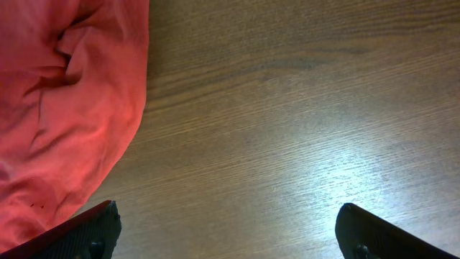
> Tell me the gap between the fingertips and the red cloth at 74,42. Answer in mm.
~206 millimetres.
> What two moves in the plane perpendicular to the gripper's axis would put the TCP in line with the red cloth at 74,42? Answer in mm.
Left: 136 millimetres, then up: 56 millimetres.
